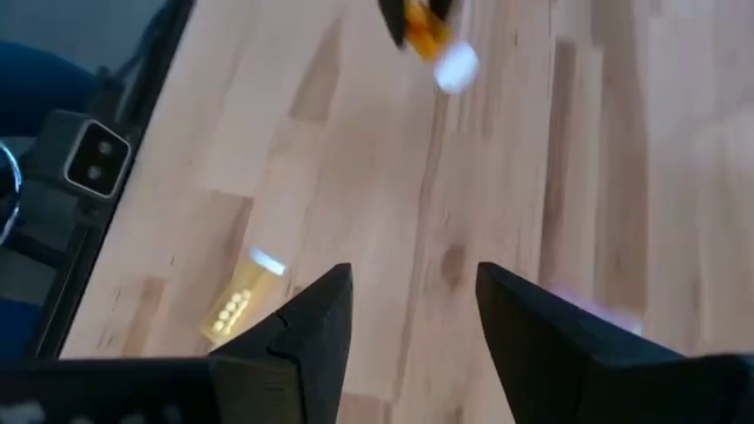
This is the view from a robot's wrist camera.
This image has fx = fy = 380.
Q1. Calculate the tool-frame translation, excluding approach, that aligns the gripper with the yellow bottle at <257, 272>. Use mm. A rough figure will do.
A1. left by 101 millimetres and down by 80 millimetres

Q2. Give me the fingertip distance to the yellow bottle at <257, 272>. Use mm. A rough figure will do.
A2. 192 millimetres

